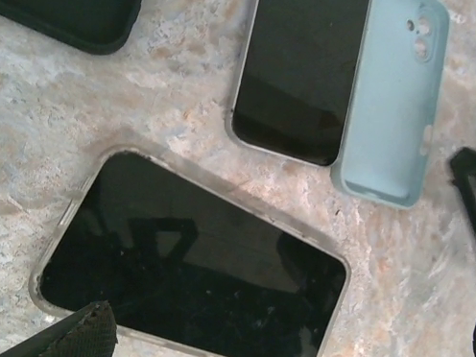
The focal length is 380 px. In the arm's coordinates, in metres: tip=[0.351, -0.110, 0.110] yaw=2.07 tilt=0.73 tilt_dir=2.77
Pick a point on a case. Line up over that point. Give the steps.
Case: pixel (381, 163)
Going straight down, the gripper lands at: (180, 259)
Gap right in the image ≈ 0.139 m
Gap up in the image ≈ 0.045 m
Image right, in the arm's axes = (cos(yaw), sin(yaw)) = (cos(2.07), sin(2.07)) = (-0.479, 0.878)
Image up, in the arm's axes = (-sin(yaw), cos(yaw)) = (-0.878, -0.479)
Move = gap right · image right + gap up · image up = 0.139 · (-0.479, 0.878) + 0.045 · (-0.878, -0.479) = (-0.106, 0.100) m
New position = tip + move = (0.351, -0.110) + (-0.106, 0.100) = (0.245, -0.010) m
Distance to move = √((-0.106)² + 0.100²) = 0.146 m
Lined up to begin with (within 0.02 m)? 0.146 ≥ 0.02, so no
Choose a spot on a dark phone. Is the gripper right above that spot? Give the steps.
Dark phone: pixel (296, 82)
Going straight down, the gripper lands at: (180, 259)
Gap right in the image ≈ 0.065 m
Gap up in the image ≈ 0.089 m
Image right, in the arm's axes = (cos(yaw), sin(yaw)) = (cos(2.07), sin(2.07)) = (-0.479, 0.878)
Image up, in the arm's axes = (-sin(yaw), cos(yaw)) = (-0.878, -0.479)
Move = gap right · image right + gap up · image up = 0.065 · (-0.479, 0.878) + 0.089 · (-0.878, -0.479) = (-0.109, 0.014) m
New position = tip + move = (0.351, -0.110) + (-0.109, 0.014) = (0.242, -0.096) m
Distance to move = √((-0.109)² + 0.014²) = 0.110 m
Lined up (within 0.02 m)? 0.110 ≥ 0.02, so no
